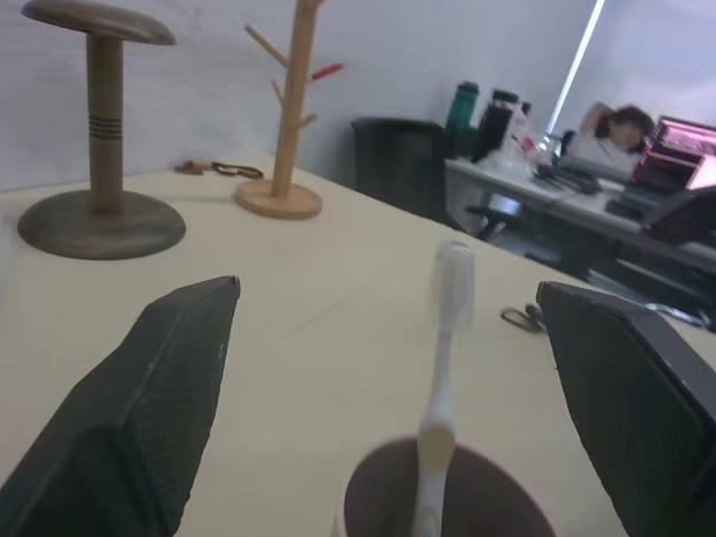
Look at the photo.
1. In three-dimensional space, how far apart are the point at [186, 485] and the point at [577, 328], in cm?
7.3 centimeters
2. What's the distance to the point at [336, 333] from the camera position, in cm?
Its depth is about 40.2 centimeters.
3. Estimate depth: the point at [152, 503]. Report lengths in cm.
It's about 6.2 centimeters away.
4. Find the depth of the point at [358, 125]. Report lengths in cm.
Depth: 100.3 centimeters.
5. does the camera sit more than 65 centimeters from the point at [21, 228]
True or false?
False.
